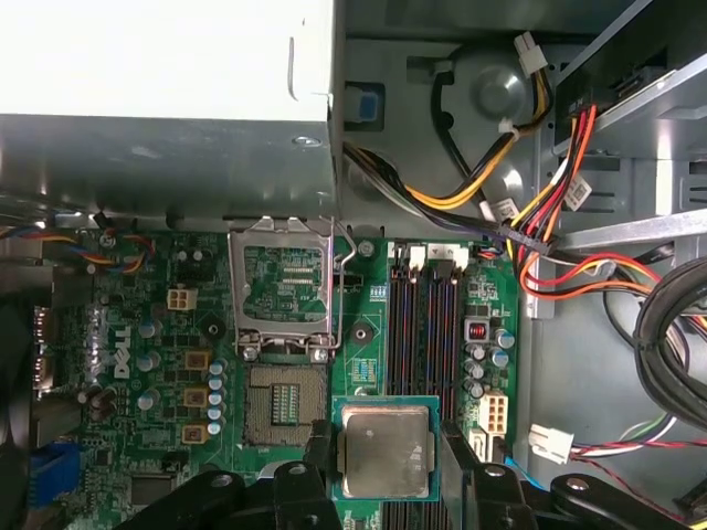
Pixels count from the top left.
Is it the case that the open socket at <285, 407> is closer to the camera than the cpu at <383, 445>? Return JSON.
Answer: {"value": false}
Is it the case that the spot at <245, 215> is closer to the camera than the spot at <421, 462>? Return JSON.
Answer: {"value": false}
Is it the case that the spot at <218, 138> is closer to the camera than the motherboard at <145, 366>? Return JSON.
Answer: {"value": true}
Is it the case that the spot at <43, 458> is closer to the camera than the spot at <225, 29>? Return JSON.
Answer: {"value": false}
